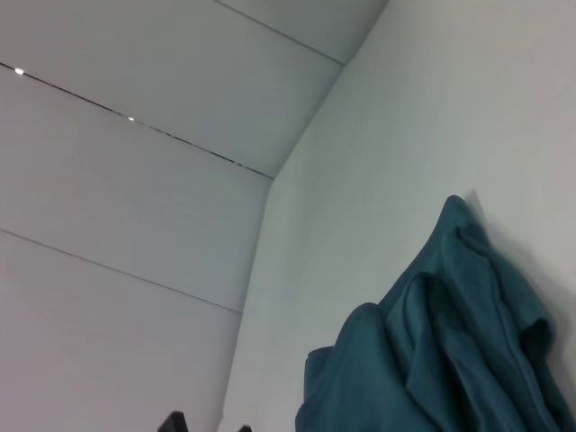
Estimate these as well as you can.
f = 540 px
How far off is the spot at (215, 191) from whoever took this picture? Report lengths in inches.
48.9 in.

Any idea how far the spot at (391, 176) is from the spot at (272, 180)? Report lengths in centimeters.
70.4 cm.

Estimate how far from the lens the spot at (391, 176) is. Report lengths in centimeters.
64.2 cm.

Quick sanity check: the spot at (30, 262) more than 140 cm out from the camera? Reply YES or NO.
NO.

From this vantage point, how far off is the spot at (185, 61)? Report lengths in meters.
1.101 m.

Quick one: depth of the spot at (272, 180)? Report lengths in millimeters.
1325 mm.

